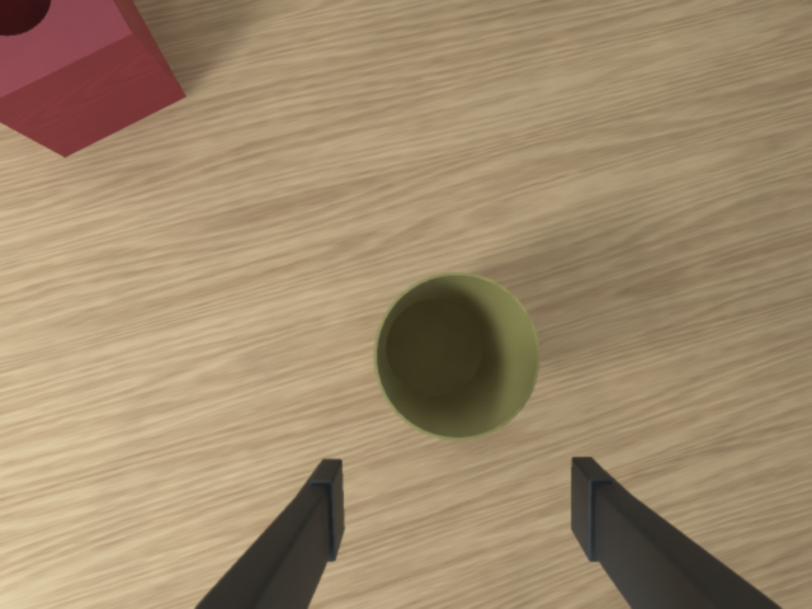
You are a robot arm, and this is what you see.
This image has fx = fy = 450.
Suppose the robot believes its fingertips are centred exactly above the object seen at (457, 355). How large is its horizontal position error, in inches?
1.7 inches.
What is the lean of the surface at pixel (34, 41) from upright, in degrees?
90°.
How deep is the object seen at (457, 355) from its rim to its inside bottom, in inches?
3.6 inches.
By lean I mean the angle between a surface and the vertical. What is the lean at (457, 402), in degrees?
4°.
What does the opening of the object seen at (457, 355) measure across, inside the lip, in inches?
3.0 inches.
